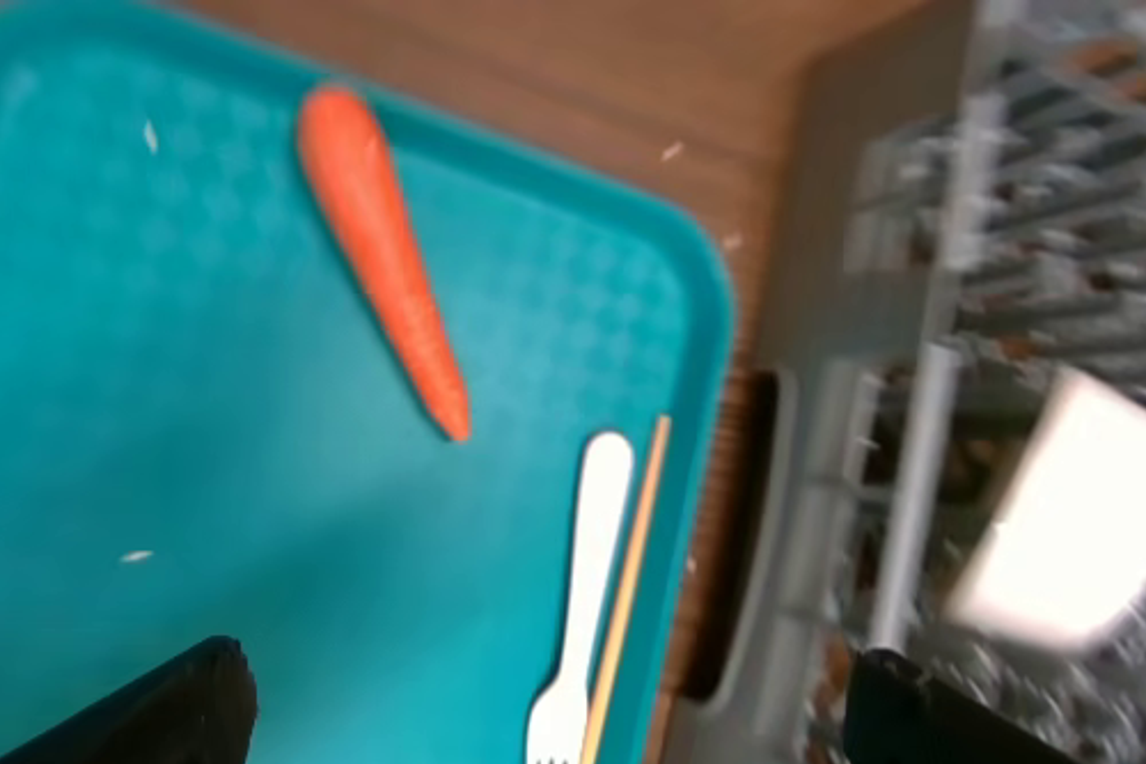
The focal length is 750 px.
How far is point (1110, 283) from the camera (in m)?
0.403
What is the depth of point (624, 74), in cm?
33.6
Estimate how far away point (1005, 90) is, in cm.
32.9
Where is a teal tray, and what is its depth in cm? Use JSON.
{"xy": [120, 391], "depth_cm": 26.1}
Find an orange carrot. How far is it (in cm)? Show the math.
Location: (338, 136)
Endpoints: (318, 88), (459, 439)
Span in pixels = √((459 − 318)² + (439 − 88)²) = 378 px
Physical span ≈ 13.6 cm
Depth = focal length × physical span / span in pixels = 750 × 13.6 / 378 = 27.0 cm
